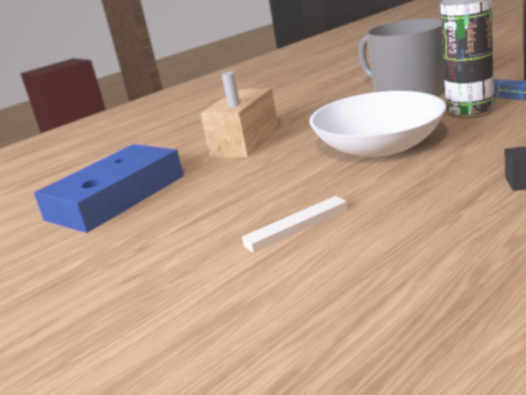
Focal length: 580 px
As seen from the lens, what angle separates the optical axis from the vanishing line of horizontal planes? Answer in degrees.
Approximately 25 degrees
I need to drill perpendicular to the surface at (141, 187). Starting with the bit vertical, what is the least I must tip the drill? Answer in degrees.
Approximately 90 degrees
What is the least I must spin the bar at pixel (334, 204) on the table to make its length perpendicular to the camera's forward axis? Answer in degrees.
Approximately 30 degrees
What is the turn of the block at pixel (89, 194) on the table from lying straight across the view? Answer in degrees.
Approximately 52 degrees
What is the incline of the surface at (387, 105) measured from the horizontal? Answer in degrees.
Approximately 56 degrees
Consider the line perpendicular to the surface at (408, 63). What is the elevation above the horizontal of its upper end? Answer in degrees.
Approximately 1 degree
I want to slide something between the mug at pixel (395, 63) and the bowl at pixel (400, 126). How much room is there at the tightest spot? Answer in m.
Approximately 0.065 metres
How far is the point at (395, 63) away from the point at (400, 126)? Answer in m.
Approximately 0.111 metres
